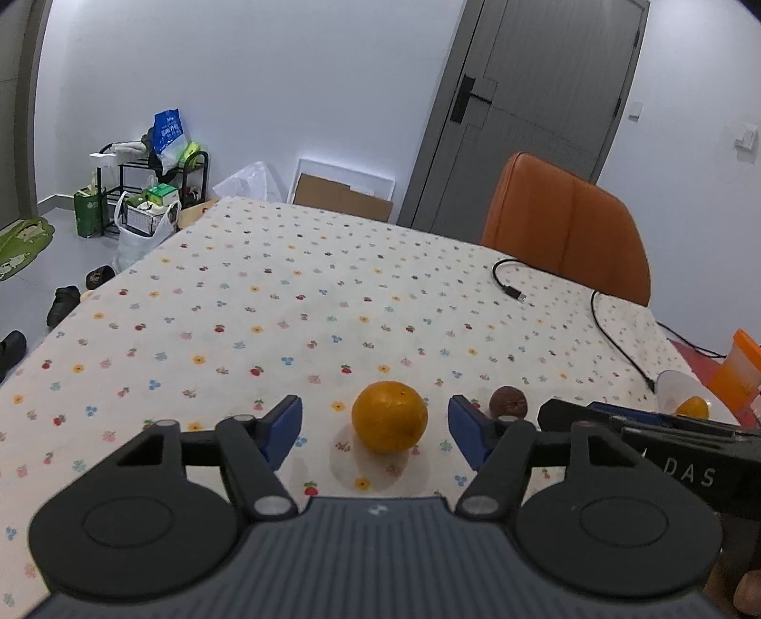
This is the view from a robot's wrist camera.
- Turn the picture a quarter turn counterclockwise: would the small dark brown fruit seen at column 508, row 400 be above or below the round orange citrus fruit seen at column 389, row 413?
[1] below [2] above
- 2
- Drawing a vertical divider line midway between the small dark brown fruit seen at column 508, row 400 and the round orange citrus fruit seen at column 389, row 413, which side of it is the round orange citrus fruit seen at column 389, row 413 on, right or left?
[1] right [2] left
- 2
